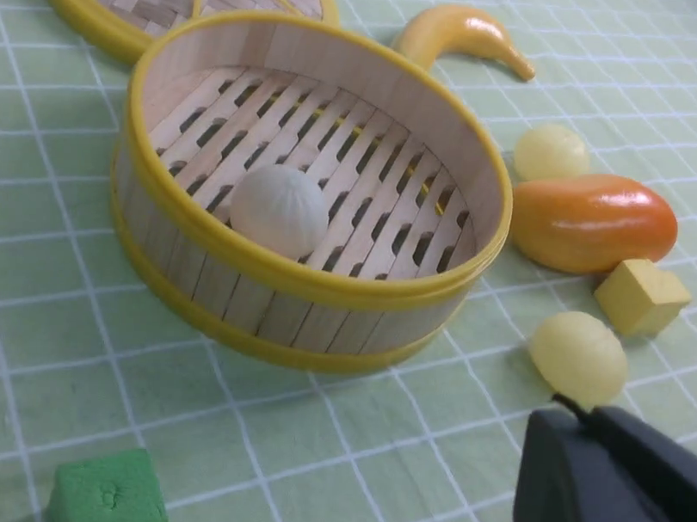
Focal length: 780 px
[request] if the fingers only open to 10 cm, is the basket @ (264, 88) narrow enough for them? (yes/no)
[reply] no
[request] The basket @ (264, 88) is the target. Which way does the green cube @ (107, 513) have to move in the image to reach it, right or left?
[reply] right
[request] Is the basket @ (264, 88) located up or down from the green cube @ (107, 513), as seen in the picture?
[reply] up
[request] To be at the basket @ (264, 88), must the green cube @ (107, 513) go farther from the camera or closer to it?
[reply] farther
